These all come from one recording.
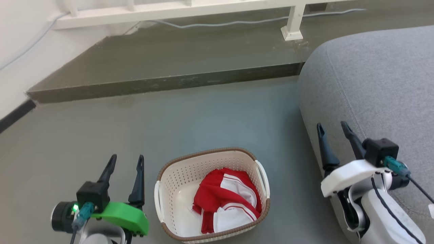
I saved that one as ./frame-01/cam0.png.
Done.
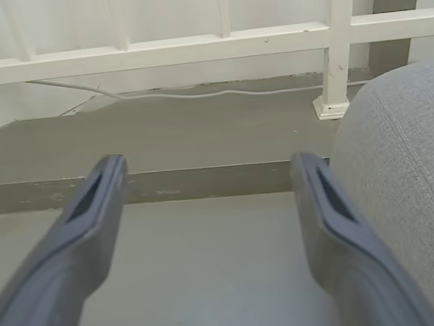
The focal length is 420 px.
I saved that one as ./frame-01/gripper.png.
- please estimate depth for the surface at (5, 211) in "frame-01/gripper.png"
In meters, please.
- 0.824 m
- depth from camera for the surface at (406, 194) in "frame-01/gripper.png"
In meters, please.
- 0.333 m
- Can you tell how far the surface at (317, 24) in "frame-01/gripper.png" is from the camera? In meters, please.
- 0.747 m
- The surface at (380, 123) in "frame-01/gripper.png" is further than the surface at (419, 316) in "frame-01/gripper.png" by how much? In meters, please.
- 0.330 m
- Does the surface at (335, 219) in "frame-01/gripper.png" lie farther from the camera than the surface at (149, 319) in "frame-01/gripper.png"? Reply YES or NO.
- NO
